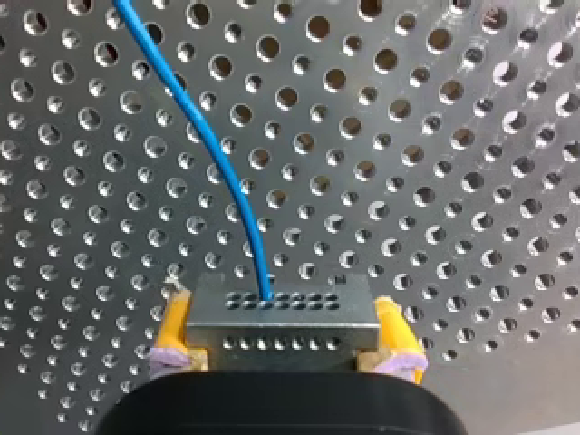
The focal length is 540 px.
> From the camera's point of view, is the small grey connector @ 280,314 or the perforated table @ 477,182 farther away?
perforated table
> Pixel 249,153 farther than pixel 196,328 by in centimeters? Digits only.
11.6
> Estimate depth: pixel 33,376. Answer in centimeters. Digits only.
29.6
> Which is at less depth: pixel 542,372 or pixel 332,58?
pixel 332,58
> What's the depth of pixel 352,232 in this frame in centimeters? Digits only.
24.3
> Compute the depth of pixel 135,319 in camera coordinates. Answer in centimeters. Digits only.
27.3
